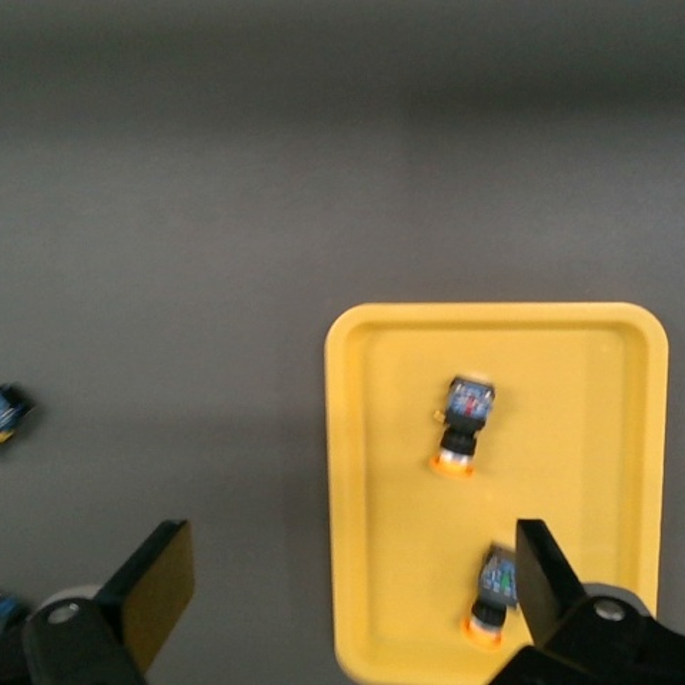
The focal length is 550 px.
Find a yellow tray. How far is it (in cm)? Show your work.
Location: (570, 443)
Edges: (329, 495), (660, 492)
Size in pixels = sqrt((660 - 329)**2 + (495 - 492)**2) = 331 px
Real size ~ 26.8 cm
Distance = focal length * real size / size in pixels = 550 * 26.8 / 331 = 44.5 cm
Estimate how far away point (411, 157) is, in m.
0.45
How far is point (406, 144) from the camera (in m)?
0.45
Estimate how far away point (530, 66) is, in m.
0.43
